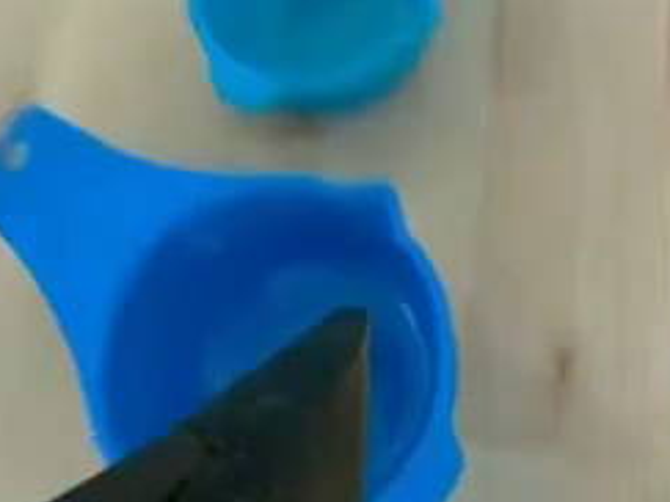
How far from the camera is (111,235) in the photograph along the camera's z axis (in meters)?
0.211

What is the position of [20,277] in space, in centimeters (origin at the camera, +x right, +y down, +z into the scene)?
(-8.8, 0.7, 26.7)

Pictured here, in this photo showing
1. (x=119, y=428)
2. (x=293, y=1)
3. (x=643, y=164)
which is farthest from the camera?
(x=293, y=1)

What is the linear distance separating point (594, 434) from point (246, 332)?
0.091 metres

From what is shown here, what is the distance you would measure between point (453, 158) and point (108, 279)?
9.4cm

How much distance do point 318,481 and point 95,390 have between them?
0.418ft

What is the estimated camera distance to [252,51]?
0.244 m

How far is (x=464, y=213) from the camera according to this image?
0.236m

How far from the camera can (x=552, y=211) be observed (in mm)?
230

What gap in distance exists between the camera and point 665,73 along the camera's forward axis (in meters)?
0.229

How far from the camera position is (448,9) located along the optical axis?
0.822ft

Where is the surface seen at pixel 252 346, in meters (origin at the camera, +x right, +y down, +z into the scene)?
(-0.020, 0.024, 0.238)

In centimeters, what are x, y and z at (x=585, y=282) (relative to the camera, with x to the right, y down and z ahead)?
(6.4, 0.8, 22.3)

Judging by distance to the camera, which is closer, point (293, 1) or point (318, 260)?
point (318, 260)

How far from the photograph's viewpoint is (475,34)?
0.246 metres

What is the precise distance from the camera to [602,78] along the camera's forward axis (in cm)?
23.4

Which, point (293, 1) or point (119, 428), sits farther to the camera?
point (293, 1)

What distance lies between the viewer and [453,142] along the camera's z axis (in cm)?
24.1

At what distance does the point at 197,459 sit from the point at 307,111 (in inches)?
7.20

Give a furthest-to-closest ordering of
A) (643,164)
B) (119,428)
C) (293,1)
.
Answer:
(293,1) > (643,164) > (119,428)

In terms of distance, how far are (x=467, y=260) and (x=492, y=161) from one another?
2.8cm

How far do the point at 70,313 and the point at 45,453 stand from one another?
63 mm
